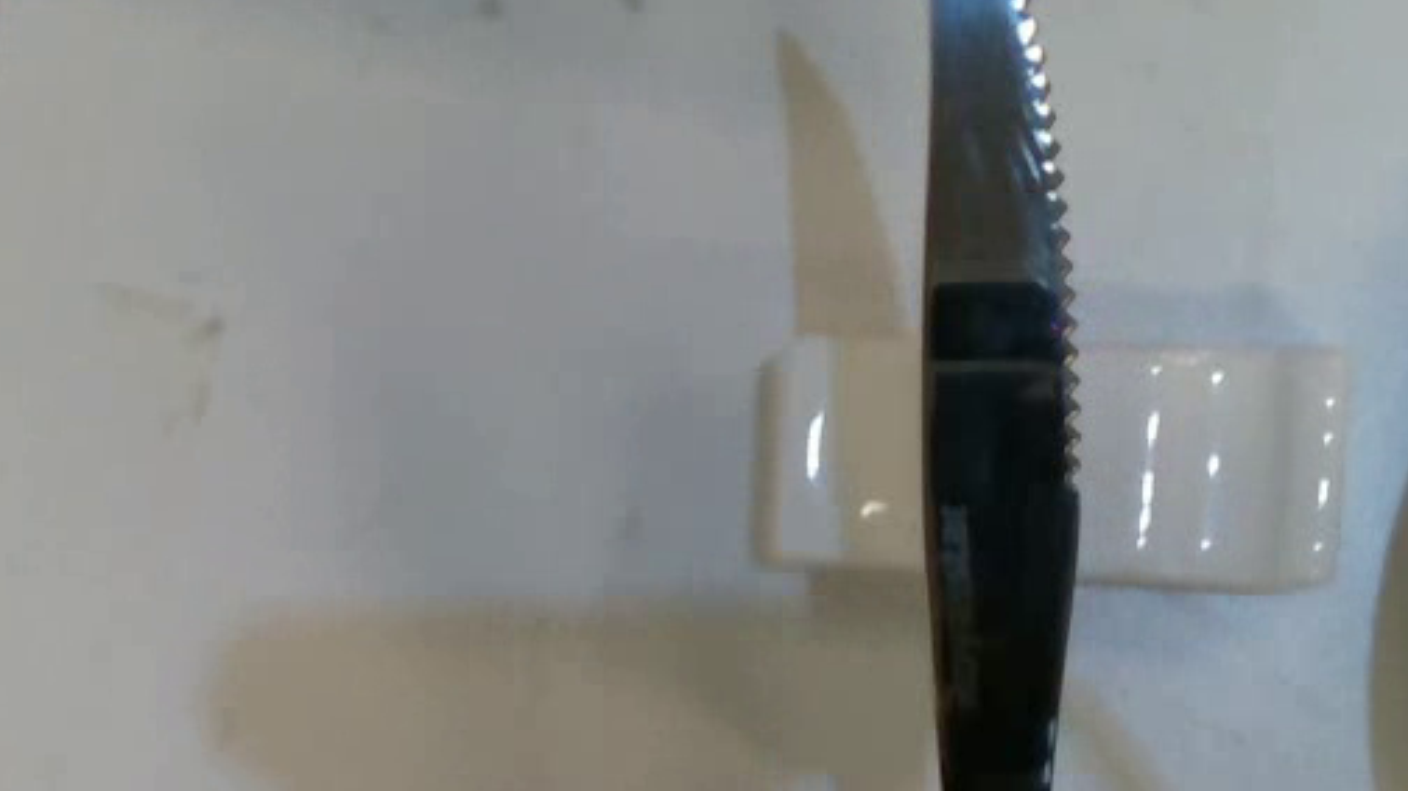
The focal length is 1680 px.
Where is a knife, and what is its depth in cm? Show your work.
Position in the image: (1001, 498)
Edges: (926, 440), (1074, 440)
Size in pixels = 1074 − 926 = 148 px
Physical size ≈ 1.3 cm
Distance = focal length × physical size / size in pixels = 1680 × 1.3 / 148 = 14.8 cm
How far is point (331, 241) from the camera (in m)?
0.251
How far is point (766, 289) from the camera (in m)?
0.245
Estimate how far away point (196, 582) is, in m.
0.254
